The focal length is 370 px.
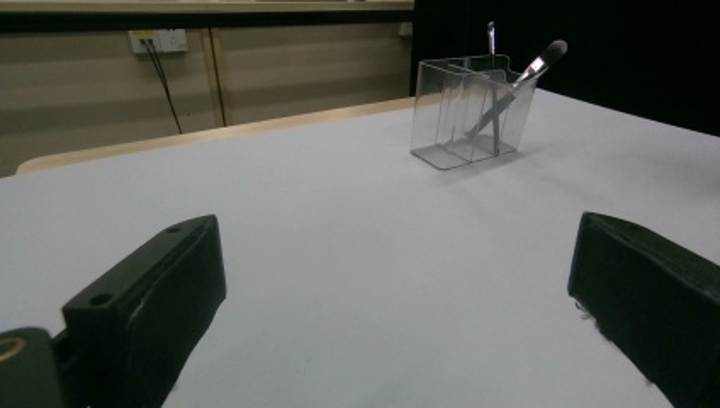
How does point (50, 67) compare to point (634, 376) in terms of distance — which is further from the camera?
point (50, 67)

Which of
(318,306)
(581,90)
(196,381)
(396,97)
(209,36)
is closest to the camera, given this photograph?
(196,381)

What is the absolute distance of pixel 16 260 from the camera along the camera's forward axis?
9.79 inches

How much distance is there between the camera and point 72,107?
1178mm

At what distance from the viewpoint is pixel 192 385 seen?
0.180 meters

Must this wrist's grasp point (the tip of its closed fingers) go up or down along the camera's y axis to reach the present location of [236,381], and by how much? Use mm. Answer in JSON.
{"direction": "down", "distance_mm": 80}

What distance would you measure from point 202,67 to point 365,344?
1.434m

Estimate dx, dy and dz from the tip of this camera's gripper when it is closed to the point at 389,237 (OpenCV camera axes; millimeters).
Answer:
(13, 18, 174)

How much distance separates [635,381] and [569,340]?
3.4cm

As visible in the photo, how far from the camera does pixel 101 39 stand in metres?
1.149

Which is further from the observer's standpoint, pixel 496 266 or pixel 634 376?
pixel 496 266

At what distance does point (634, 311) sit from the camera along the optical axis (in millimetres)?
76

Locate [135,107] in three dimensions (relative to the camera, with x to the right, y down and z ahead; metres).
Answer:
(-0.792, -0.339, 1.285)

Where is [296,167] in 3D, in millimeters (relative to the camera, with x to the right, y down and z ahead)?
(-66, -38, 381)

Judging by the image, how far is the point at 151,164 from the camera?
0.373 m

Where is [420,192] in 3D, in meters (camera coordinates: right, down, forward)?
(0.056, -0.011, 0.349)

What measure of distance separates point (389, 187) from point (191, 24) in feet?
2.869

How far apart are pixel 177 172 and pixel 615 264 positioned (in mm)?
368

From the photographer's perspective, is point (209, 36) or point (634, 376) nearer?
point (634, 376)

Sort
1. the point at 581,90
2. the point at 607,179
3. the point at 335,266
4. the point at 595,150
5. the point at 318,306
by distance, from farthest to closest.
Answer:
1. the point at 581,90
2. the point at 595,150
3. the point at 607,179
4. the point at 335,266
5. the point at 318,306

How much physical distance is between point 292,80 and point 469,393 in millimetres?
1587

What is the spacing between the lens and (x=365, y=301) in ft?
0.755

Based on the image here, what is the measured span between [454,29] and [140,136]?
119.2 cm

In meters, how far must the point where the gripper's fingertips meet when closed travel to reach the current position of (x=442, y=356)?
0.119

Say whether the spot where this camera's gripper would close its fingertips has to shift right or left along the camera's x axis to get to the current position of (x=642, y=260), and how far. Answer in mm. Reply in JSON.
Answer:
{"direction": "right", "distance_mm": 48}

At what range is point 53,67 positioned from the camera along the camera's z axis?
43.65 inches

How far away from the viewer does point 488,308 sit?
23.0 centimetres
